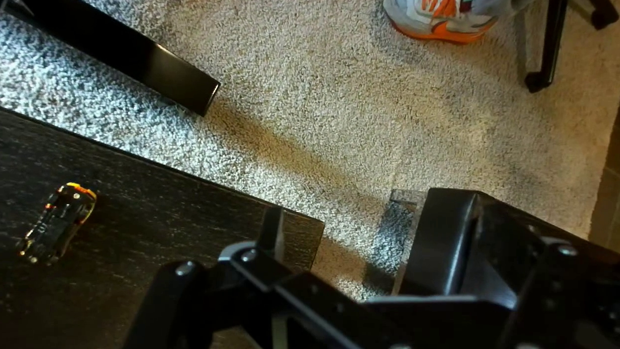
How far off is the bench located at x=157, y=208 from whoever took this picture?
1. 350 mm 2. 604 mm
1.
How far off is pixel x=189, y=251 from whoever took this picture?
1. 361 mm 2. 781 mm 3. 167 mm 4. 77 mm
1.
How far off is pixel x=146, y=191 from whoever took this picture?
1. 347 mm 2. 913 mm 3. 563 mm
1.
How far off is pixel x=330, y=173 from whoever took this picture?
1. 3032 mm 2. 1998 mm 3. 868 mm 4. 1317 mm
3.
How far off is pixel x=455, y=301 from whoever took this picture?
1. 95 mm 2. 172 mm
1.
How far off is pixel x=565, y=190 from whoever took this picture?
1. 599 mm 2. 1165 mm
2.
